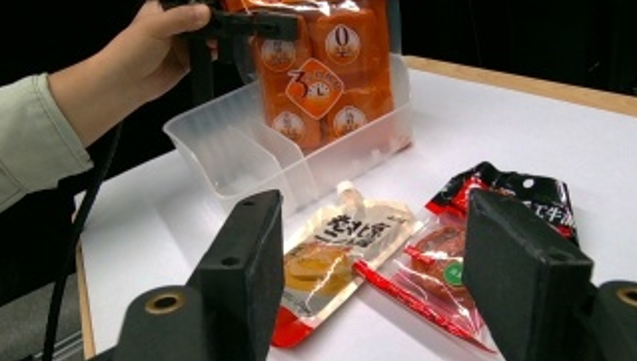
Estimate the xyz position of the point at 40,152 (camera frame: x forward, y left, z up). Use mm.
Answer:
(423, 262, 26)

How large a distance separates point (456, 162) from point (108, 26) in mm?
1073

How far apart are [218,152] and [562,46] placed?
1512 millimetres

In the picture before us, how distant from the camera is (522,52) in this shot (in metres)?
1.632

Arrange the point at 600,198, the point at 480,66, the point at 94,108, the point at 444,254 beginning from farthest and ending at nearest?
the point at 480,66, the point at 94,108, the point at 600,198, the point at 444,254

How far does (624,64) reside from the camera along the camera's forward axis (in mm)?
1529

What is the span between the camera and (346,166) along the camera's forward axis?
0.430 meters

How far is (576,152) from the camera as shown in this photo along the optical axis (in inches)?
14.94

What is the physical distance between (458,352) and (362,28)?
12.23 inches

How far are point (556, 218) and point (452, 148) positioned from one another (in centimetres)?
16.4

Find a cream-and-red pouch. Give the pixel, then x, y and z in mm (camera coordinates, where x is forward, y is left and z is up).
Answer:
(336, 252), at (327, -14, -54)

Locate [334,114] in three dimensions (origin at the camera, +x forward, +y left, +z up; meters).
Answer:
(0.460, -0.018, 0.069)

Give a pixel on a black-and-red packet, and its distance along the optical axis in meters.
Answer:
[440,254], 0.290 meters

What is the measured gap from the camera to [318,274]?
31.0cm

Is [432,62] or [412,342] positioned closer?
[412,342]

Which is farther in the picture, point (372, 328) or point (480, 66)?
point (480, 66)

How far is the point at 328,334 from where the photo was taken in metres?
0.288

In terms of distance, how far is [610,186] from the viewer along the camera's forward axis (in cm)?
33.2

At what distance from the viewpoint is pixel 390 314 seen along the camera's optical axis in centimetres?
28.8
